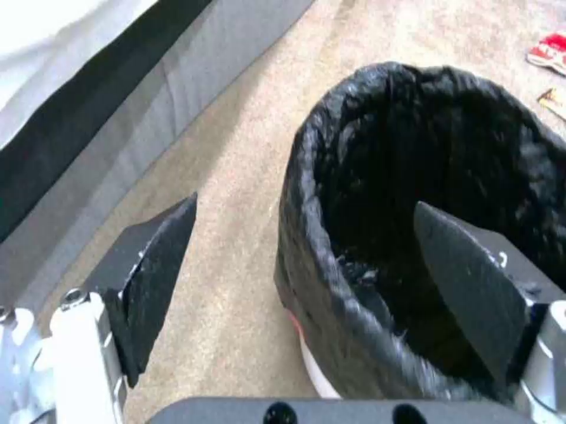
Operator: For this image, determine the depth of the surface at column 544, row 156. Give it in millimetres.
Robot: 264 mm
Operator: From the viewpoint of this shot, is the surface at column 485, row 100 under 100 mm away?
Robot: no
Operator: How far is the surface at column 544, row 156 away from the surface at column 372, row 292 (millimetres)?
Robot: 273 mm
Operator: Given the surface at column 435, row 330 and the surface at column 91, row 124, return the one farther from the camera.
Robot: the surface at column 435, row 330
